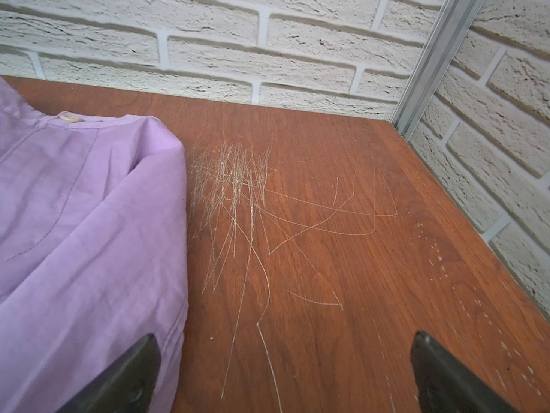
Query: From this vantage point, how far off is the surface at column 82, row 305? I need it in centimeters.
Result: approx. 11.5 cm
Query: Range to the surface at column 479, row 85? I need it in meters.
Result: approx. 0.315 m
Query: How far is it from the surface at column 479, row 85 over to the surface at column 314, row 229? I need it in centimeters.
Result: approx. 29.5 cm
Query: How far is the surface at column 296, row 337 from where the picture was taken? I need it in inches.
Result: approx. 6.7 in
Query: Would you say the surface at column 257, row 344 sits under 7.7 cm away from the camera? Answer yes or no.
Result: no
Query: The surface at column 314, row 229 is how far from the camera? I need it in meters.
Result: approx. 0.235 m
